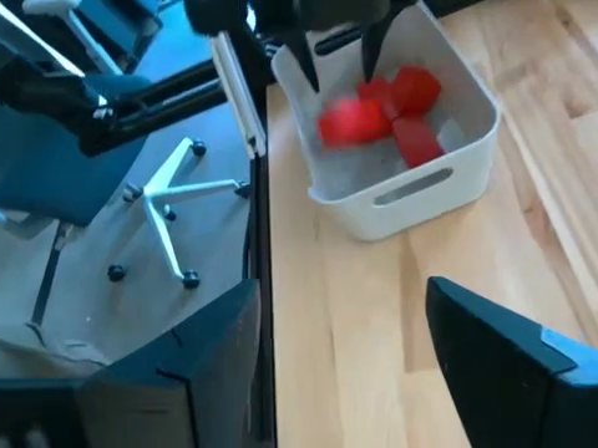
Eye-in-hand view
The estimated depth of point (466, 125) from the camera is 0.333 m.
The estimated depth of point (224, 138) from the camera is 1.772 m.
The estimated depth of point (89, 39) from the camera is 1.237 m.
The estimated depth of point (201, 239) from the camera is 1.542 m.
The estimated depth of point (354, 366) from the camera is 0.296 m.
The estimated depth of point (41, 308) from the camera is 1.749 m.
